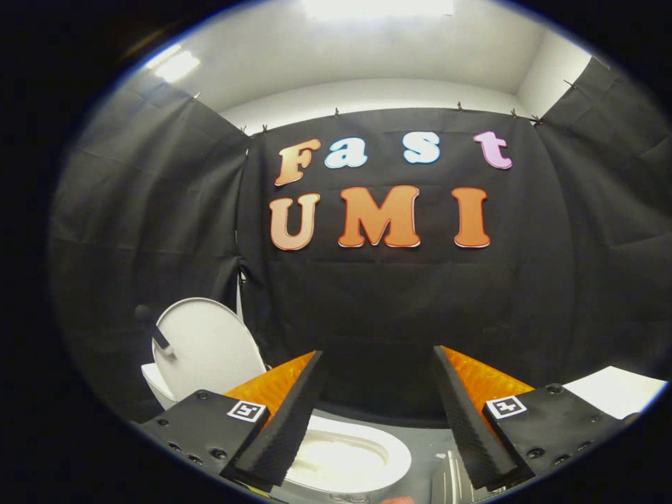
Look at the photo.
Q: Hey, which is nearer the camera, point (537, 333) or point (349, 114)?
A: point (537, 333)
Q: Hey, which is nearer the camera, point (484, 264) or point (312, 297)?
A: point (484, 264)
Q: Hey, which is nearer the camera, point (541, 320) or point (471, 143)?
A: point (541, 320)
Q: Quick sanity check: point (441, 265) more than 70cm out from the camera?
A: Yes
